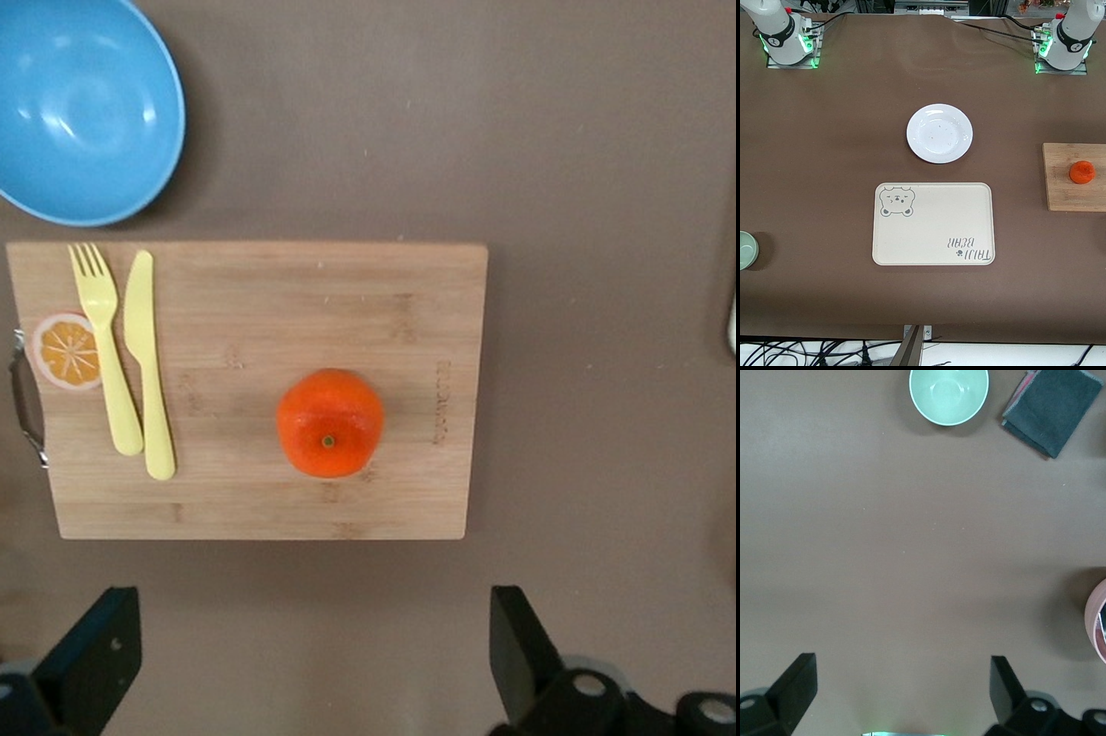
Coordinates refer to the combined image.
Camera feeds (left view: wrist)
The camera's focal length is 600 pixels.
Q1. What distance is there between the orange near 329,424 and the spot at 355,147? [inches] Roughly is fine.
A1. A string stretched from the orange near 329,424 to the spot at 355,147 would measure 7 inches.

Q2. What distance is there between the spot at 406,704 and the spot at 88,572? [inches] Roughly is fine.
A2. A string stretched from the spot at 406,704 to the spot at 88,572 would measure 13 inches.

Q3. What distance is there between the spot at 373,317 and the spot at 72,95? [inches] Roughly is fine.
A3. A string stretched from the spot at 373,317 to the spot at 72,95 would measure 9 inches.

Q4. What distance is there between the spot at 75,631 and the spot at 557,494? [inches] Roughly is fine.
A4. A string stretched from the spot at 75,631 to the spot at 557,494 would measure 17 inches.

